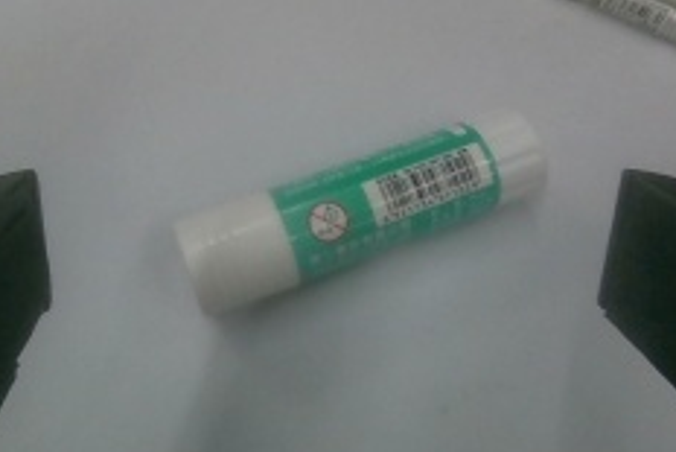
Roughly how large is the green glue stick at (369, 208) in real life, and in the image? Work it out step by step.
Actual size ~ 9.3 cm
Endpoints: (190, 269), (541, 150)
Apparent size = sqrt((541 - 190)**2 + (269 - 150)**2) = 371 px
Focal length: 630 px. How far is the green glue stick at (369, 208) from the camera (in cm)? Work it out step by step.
Distance from the camera = focal length * actual size / apparent size = 630 * 9.3 / 371 = 15.8 cm
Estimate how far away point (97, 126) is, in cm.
20.1
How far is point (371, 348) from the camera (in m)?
0.162
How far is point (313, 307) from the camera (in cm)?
16.8
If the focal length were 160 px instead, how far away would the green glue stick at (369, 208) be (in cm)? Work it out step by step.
Distance from the camera = focal length * actual size / apparent size = 160 * 9.3 / 371 = 4.0 cm
